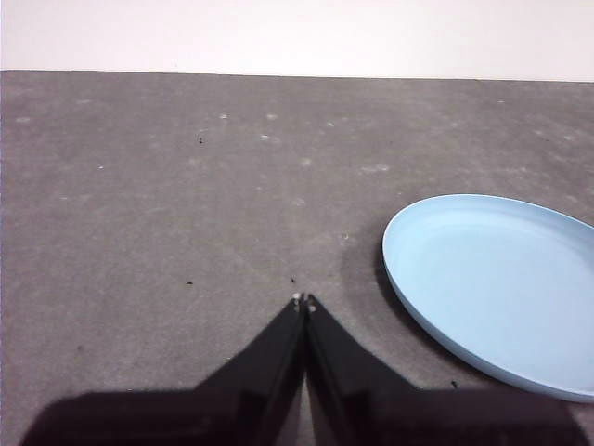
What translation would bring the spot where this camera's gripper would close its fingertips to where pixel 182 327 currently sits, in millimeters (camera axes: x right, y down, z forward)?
(-75, 37, 129)

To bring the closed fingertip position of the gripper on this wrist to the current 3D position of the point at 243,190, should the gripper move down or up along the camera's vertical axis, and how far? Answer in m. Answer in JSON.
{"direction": "up", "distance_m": 0.059}

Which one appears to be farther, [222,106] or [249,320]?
[222,106]

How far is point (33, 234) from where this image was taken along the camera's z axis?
1.065ft

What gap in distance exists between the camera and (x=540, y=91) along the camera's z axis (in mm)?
781

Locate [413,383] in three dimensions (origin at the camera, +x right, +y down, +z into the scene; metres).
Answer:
(0.063, 0.091, 0.243)

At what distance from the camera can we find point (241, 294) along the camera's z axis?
290 millimetres

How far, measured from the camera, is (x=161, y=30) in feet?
2.203

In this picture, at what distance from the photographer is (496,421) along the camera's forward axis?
0.053 metres

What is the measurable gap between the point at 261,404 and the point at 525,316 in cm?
27.2

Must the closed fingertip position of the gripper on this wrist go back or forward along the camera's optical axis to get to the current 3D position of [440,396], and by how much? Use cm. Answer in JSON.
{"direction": "back", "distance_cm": 7.6}

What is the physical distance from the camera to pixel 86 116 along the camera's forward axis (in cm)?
52.2

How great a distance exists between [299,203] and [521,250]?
0.193 m

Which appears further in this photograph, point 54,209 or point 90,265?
point 54,209

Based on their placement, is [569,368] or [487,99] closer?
[569,368]

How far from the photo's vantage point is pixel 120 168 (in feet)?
1.383

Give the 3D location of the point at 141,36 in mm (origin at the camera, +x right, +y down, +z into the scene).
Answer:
(-258, -297, 672)

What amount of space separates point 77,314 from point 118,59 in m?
0.553

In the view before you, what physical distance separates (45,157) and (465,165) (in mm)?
453

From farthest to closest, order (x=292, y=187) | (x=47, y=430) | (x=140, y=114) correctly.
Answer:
(x=140, y=114)
(x=292, y=187)
(x=47, y=430)

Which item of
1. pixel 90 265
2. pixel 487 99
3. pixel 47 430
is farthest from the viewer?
pixel 487 99

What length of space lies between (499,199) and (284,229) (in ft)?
0.637

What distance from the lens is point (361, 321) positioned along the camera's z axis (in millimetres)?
279

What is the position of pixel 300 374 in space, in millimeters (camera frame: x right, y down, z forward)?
(-1, 41, 115)

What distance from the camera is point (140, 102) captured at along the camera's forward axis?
1.892 feet

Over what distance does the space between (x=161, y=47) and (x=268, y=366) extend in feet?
2.335

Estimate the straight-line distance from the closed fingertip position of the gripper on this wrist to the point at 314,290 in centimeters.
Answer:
16.8
